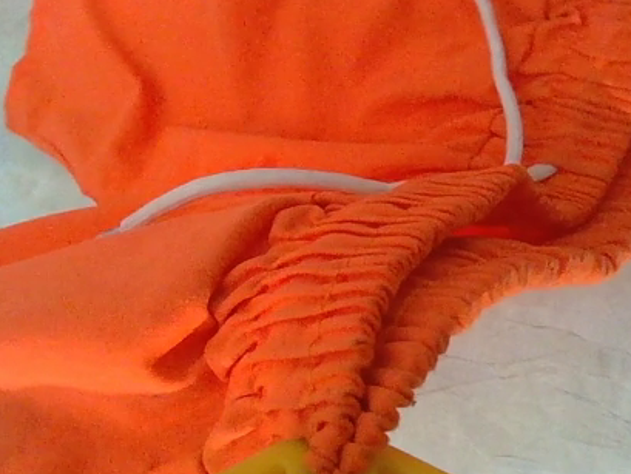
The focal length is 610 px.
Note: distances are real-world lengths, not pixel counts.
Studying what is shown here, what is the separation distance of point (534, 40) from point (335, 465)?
18.9 centimetres

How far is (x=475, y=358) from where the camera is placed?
0.260 meters

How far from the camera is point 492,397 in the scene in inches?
10.09

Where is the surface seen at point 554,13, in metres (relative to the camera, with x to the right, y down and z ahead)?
(0.085, -0.079, 0.214)

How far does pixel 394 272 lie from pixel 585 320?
0.158 meters

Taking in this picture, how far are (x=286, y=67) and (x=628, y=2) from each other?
6.15 inches

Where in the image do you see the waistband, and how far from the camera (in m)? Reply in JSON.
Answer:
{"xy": [346, 325], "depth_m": 0.093}

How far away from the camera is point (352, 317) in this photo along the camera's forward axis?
0.094 m

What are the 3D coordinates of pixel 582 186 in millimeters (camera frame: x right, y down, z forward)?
(88, -17, 198)

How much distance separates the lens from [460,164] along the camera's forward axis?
0.234m

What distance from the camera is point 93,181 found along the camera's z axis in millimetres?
419

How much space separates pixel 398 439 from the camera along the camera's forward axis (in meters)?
0.294

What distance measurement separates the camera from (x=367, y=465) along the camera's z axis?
80 millimetres

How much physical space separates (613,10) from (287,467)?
0.619 ft

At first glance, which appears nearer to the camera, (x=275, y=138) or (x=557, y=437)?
(x=557, y=437)

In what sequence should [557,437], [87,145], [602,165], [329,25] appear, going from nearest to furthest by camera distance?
1. [602,165]
2. [557,437]
3. [329,25]
4. [87,145]

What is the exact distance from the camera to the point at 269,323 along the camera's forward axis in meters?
0.102

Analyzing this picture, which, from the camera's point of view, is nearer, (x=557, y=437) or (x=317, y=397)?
(x=317, y=397)
